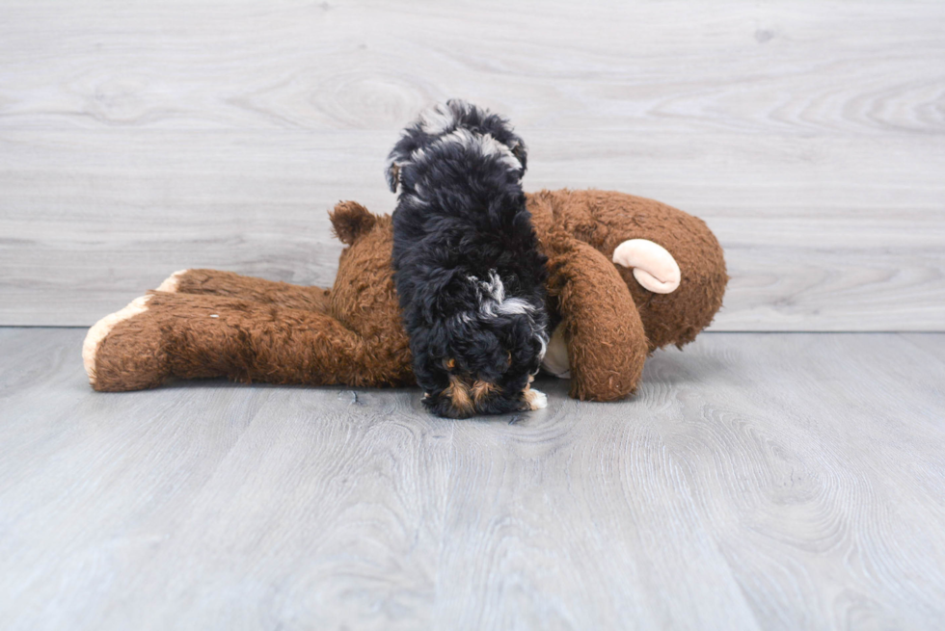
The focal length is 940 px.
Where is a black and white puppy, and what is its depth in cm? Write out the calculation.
Location: (468, 262)
Endpoints: (450, 103), (485, 412)
Size in the image = √((485 - 450)² + (412 - 103)²) = 311 px
Real size ≈ 25.5 cm
Depth = focal length · real size / size in the image = 940 · 25.5 / 311 = 77.1 cm
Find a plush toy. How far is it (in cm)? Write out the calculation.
Location: (363, 329)
Endpoints: (83, 349), (724, 272)
Size in the image = √((724 - 83)² + (349 - 272)²) = 646 px
Real size ≈ 57.1 cm
Depth = focal length · real size / size in the image = 940 · 57.1 / 646 = 83.1 cm
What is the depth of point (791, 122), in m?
1.018
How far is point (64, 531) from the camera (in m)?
0.612
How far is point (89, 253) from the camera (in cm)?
103.2
